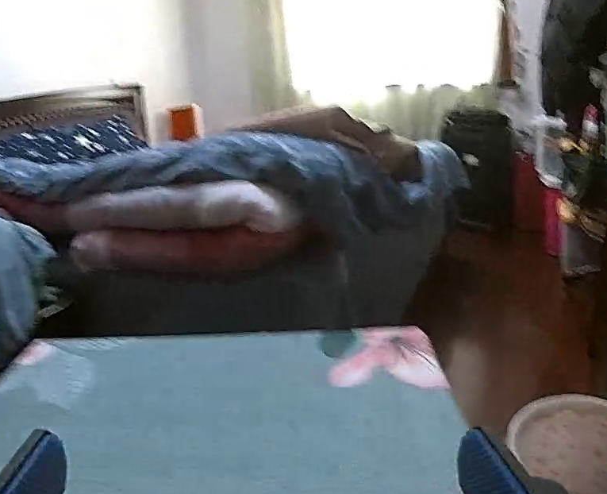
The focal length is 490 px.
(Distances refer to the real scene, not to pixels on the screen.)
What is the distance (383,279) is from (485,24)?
2.39 meters

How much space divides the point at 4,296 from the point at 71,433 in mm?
520

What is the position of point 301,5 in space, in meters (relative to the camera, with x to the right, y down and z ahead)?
(0.016, -1.765, 3.255)

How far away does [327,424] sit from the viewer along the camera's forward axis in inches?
18.19

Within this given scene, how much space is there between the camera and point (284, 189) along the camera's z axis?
2.792 feet

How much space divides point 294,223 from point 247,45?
3085 millimetres

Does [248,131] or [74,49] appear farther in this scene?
[74,49]

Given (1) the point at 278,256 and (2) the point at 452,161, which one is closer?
(1) the point at 278,256

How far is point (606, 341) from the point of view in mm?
1211

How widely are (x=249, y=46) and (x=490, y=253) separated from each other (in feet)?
7.62

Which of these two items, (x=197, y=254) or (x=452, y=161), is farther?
(x=452, y=161)

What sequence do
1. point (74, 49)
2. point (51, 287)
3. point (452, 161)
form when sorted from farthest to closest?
point (74, 49)
point (452, 161)
point (51, 287)

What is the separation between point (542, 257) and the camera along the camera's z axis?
8.026ft

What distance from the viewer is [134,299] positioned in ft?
3.27

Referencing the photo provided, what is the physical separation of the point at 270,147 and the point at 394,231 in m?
0.59

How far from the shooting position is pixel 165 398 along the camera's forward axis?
51.8 cm

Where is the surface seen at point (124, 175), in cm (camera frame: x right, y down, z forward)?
(-38.5, -16.1, 100.2)

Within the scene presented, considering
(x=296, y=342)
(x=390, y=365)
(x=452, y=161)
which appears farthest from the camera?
(x=452, y=161)

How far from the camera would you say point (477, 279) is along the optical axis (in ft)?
7.27

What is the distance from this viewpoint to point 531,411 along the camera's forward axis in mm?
571

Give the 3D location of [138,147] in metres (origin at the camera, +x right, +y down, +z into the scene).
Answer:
(-0.998, -0.625, 2.834)

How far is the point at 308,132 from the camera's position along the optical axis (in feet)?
3.22

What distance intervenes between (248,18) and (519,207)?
237.3cm
